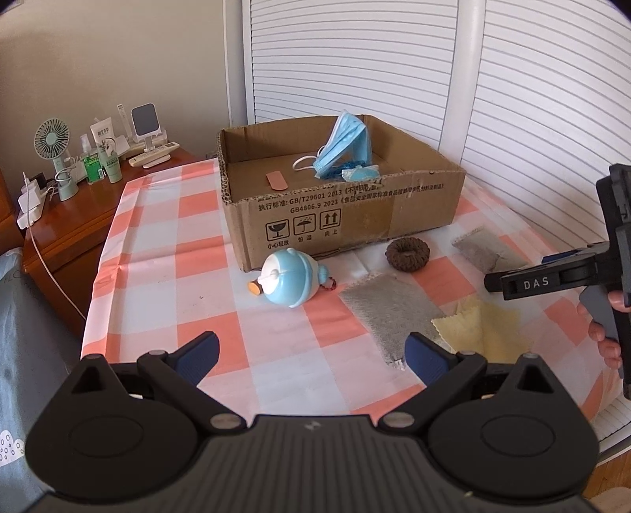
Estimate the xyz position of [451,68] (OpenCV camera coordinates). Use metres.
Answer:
(0.250, -0.354, 0.402)

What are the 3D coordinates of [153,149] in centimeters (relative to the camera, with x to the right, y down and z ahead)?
(-40.5, -29.3, 62.7)

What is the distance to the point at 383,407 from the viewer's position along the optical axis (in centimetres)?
18.1

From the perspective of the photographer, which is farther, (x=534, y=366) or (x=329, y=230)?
(x=329, y=230)

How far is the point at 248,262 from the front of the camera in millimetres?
264

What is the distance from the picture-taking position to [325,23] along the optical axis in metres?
0.560

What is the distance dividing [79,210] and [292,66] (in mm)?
683

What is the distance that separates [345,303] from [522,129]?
1.428ft

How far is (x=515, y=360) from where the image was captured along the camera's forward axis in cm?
19.7

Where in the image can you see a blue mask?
(338,143)

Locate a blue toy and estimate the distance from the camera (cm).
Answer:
(290,282), 22.2 cm

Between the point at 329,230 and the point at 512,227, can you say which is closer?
the point at 329,230

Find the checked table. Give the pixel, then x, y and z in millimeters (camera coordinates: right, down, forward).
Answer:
[166,253], at (-162, -13, 296)

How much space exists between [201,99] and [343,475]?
1.090 meters

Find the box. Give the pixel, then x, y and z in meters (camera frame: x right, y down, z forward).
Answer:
[355, 215], at (0.039, -0.046, 0.271)

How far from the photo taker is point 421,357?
117 millimetres

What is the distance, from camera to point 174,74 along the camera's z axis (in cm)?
73.3

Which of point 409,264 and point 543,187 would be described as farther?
point 543,187

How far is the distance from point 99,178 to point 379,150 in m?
0.662

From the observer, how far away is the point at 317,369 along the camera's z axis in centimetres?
20.7

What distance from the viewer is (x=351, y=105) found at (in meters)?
0.657
